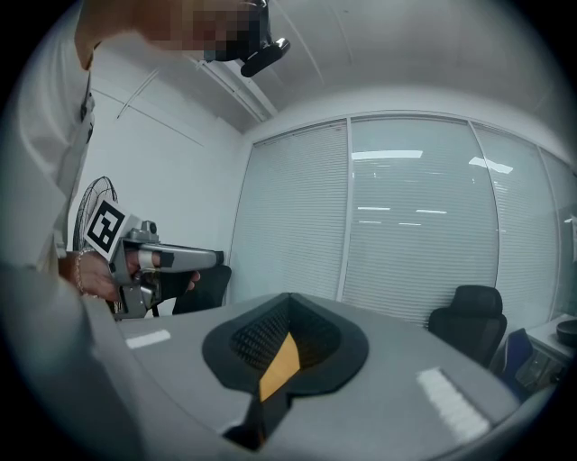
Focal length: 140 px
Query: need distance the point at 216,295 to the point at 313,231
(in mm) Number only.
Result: 1048
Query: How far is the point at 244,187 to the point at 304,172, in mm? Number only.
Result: 676
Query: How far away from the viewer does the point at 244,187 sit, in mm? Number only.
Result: 1379
